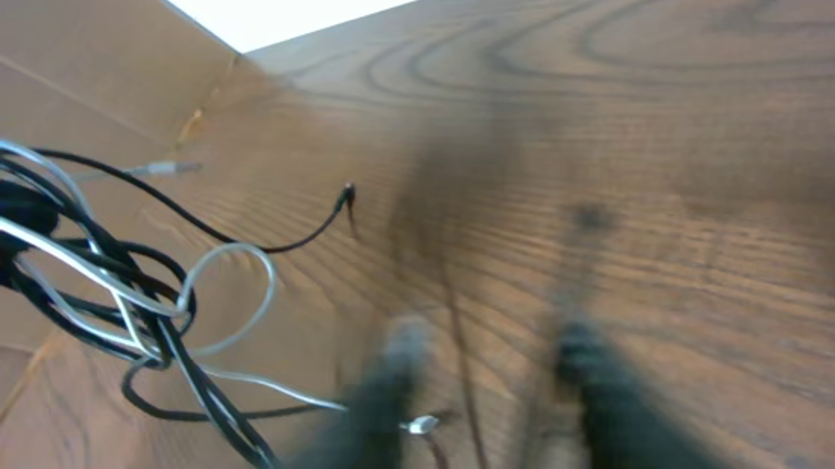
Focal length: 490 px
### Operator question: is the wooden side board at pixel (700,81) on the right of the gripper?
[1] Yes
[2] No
[1]

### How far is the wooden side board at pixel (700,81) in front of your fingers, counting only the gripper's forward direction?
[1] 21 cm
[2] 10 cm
[1]

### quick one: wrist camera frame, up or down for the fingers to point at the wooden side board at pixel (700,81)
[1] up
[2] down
[1]

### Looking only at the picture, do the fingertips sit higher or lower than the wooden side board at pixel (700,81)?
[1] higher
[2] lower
[2]

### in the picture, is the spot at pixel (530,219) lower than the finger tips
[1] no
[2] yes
[1]

